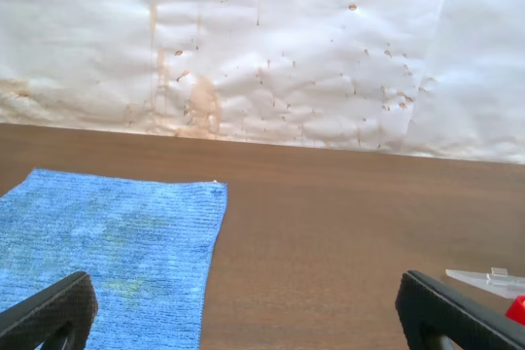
fingertips to the cloth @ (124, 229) under 400 millimeters? Yes.
